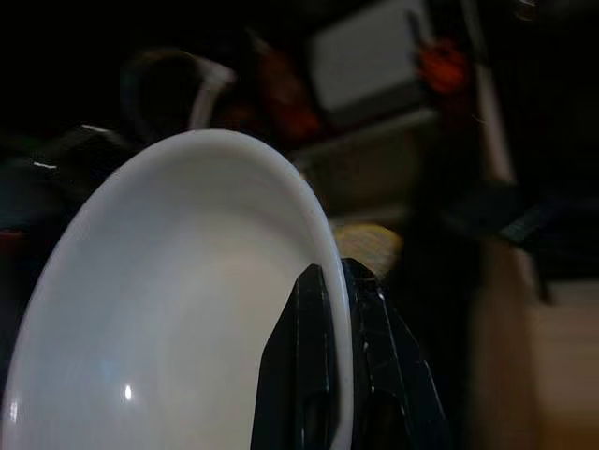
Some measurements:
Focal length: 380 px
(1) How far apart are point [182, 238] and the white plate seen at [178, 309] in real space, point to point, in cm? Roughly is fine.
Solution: 3
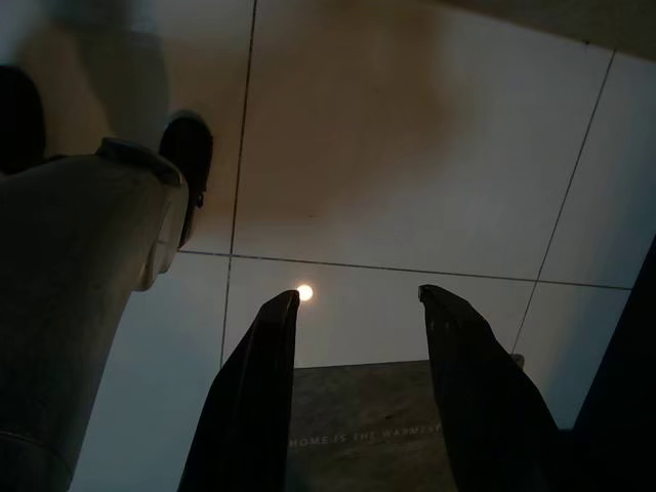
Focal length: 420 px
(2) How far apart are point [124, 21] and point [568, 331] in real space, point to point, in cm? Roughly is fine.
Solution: 94
